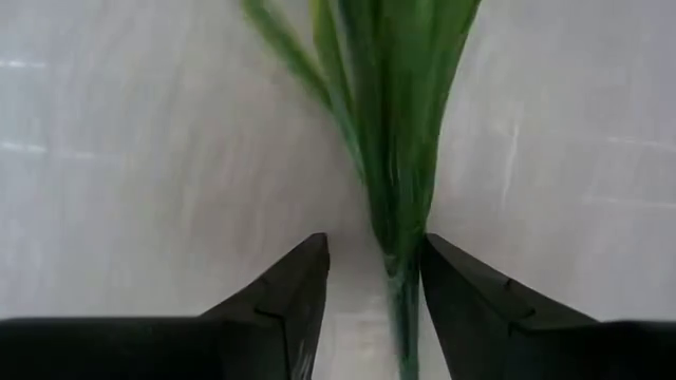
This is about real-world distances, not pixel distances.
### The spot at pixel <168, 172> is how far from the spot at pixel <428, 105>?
7.8 cm

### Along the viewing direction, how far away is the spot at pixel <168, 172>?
9.7 cm

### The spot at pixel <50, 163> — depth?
9.5 cm

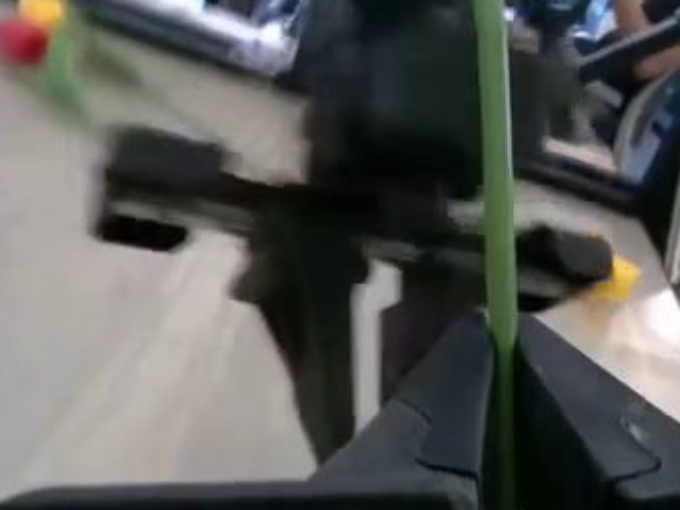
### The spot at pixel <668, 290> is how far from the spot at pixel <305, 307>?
42.6 cm

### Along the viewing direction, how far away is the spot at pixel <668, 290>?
53.0 cm

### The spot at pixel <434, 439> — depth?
6.6 cm

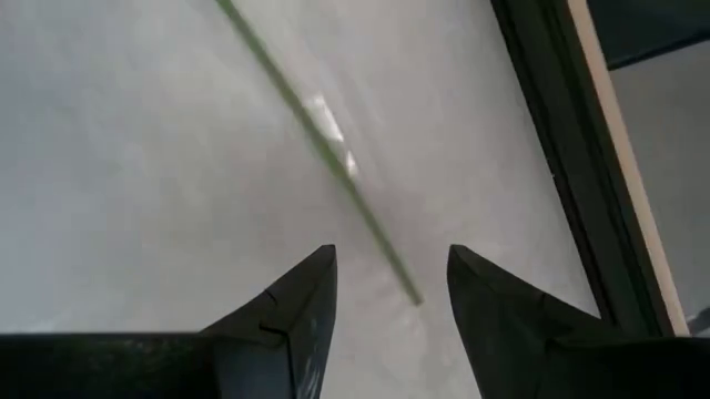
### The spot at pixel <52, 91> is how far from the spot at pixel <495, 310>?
17.5 cm

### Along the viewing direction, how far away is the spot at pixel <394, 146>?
16.1 cm

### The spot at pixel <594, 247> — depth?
18.1 cm

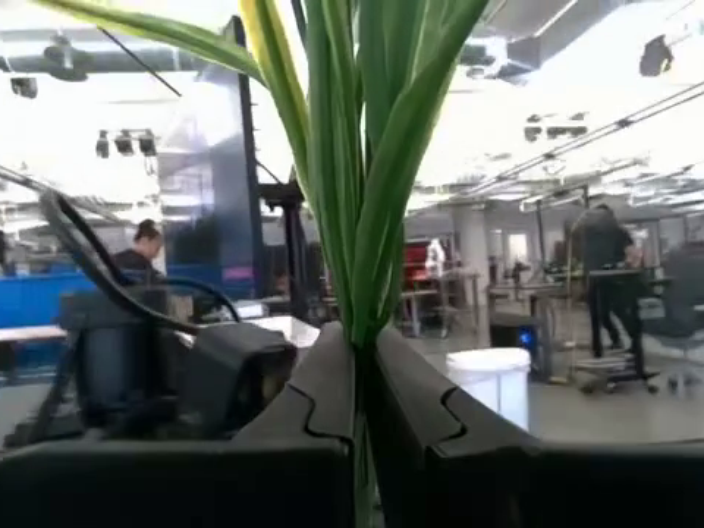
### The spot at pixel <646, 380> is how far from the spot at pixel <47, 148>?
510.8 cm

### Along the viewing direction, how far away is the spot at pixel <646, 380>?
390.2 cm

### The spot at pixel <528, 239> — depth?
435.7 cm

